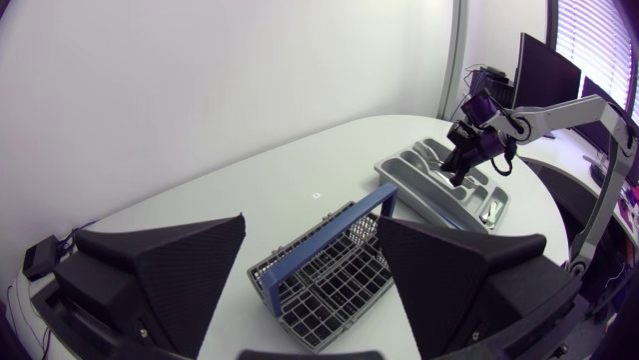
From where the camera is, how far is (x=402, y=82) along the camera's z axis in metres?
1.014

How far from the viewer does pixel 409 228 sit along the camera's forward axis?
79 millimetres

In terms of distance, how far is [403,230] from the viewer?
8.3 centimetres

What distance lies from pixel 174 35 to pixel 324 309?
642mm

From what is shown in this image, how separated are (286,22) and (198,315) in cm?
69.2

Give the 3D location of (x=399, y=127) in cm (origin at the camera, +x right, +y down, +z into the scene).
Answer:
(36.3, -14.3, 85.9)

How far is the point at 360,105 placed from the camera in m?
0.926

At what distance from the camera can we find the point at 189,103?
0.542 meters

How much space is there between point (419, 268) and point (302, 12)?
71.1cm

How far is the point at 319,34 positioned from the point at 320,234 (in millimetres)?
647

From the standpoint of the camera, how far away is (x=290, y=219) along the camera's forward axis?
1.684 ft

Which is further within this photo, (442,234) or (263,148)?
(263,148)

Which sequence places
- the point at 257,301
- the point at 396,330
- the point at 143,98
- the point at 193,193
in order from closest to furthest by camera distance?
the point at 396,330, the point at 257,301, the point at 143,98, the point at 193,193

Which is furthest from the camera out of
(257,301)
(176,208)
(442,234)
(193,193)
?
(193,193)

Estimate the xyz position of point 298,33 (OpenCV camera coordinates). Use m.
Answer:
(-0.037, -0.395, 0.611)

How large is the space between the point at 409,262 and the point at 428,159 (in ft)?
2.147

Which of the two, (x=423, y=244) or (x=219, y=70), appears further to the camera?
(x=219, y=70)

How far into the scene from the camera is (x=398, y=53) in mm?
894

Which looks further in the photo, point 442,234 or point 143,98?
point 143,98

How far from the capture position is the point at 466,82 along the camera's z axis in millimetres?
1243

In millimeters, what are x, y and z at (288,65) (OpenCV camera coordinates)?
(-68, -301, 654)

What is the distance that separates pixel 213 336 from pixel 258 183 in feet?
1.372

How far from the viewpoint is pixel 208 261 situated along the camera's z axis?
0.071m
